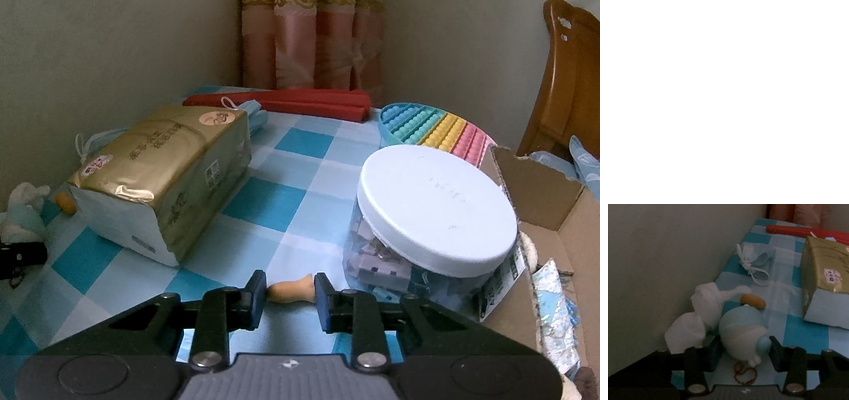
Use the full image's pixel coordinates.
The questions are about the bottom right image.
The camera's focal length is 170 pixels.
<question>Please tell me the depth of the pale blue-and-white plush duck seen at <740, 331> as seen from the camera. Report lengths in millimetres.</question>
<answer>About 122 millimetres</answer>
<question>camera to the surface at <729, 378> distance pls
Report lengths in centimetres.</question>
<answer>About 13.9 centimetres</answer>
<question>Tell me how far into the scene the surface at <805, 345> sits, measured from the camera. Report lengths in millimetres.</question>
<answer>About 159 millimetres</answer>
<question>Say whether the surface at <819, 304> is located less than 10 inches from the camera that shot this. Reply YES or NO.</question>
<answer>YES</answer>
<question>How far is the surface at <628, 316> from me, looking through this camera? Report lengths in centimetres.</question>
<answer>About 9.9 centimetres</answer>
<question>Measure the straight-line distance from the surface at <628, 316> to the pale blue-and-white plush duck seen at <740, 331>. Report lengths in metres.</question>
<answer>About 0.082 metres</answer>
